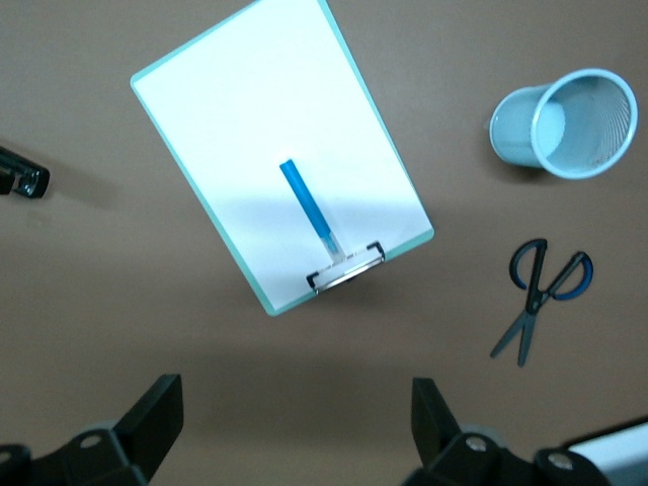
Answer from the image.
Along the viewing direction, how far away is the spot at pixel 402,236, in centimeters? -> Its depth is about 45cm.
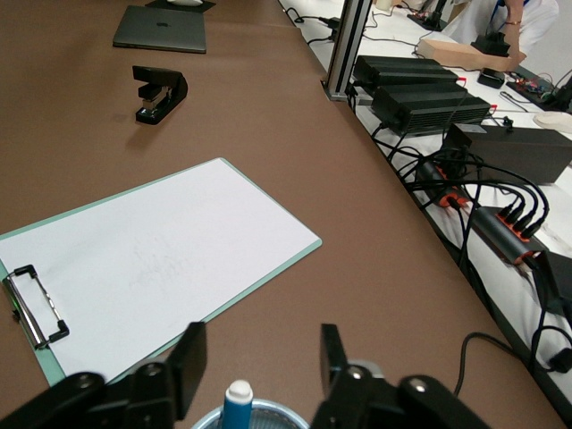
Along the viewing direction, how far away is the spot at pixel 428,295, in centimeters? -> Its depth is about 41cm.
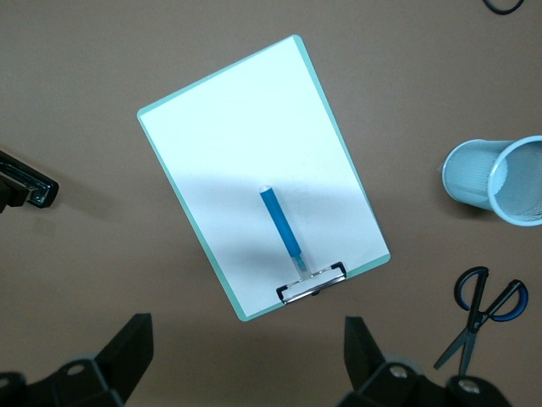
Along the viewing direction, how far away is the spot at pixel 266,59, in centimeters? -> Its depth is about 39cm.
